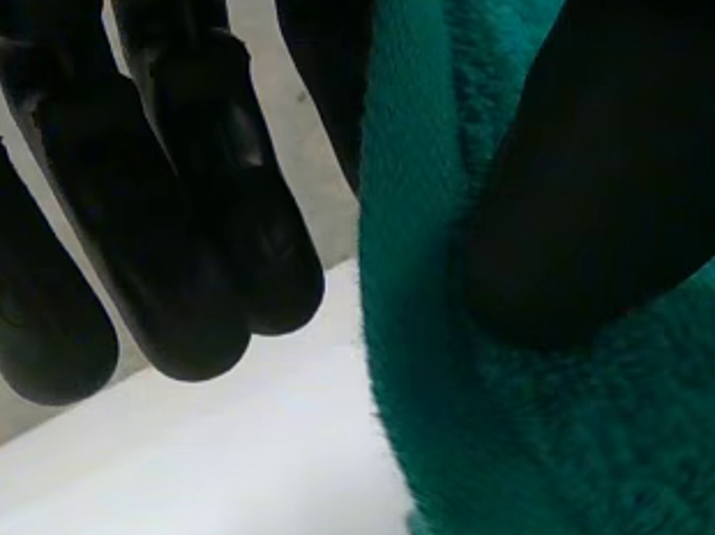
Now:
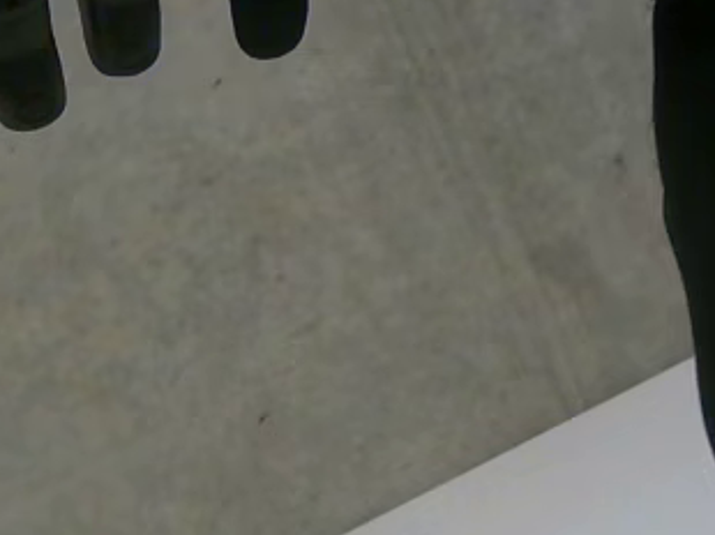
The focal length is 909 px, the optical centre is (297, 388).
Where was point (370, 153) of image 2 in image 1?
out of view
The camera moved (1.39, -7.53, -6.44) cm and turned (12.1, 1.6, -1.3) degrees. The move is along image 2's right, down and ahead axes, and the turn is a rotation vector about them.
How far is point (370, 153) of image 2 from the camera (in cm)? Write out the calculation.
Match in image 1: out of view, so can't triangulate
Depth by eye ~ 61.7 cm
